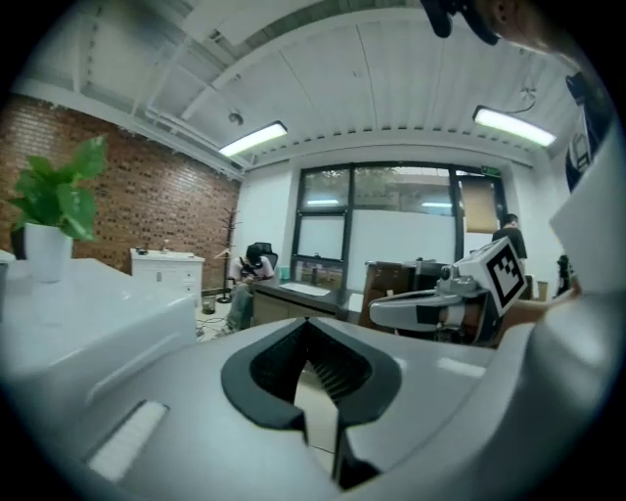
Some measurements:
- How far off is the point at (214, 271) from whoever took this picture, in m?
= 2.65
- How far off is the point at (208, 242) from whoever took this picture, in m?
= 2.49
- How far off is the point at (315, 167) from whoever took this picture, in m?
= 2.54
- How far off is the point at (195, 216) from whoever took this picture, in m?
= 2.19
